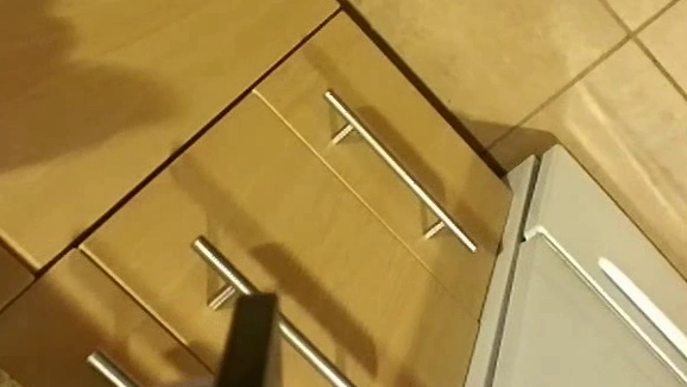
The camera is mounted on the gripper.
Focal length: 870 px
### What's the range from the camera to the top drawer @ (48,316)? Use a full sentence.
The estimated depth of the top drawer @ (48,316) from the camera is 48.7 cm.

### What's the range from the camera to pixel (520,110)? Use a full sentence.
The estimated depth of pixel (520,110) from the camera is 115.5 cm.

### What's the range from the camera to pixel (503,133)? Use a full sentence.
The estimated depth of pixel (503,133) from the camera is 117.7 cm.

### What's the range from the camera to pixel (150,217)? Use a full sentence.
The estimated depth of pixel (150,217) from the camera is 59.2 cm.

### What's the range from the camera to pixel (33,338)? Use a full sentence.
The estimated depth of pixel (33,338) from the camera is 47.2 cm.

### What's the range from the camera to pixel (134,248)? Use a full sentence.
The estimated depth of pixel (134,248) from the camera is 56.3 cm.

